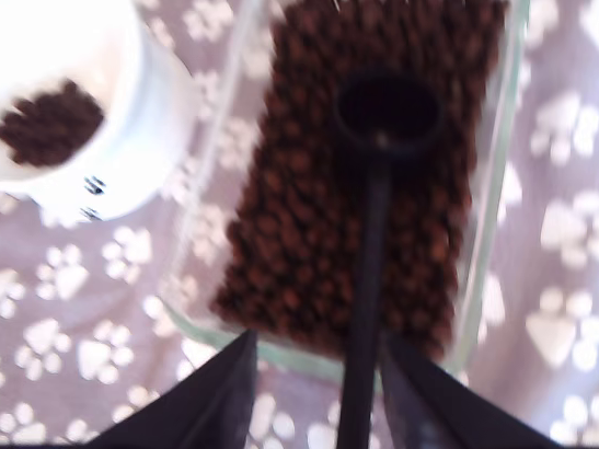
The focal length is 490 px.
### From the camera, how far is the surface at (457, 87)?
210 mm.

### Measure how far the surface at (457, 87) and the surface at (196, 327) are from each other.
145 mm.

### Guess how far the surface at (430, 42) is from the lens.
219 mm.

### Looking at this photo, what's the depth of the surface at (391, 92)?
211 mm.

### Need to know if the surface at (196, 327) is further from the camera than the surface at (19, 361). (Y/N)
N.

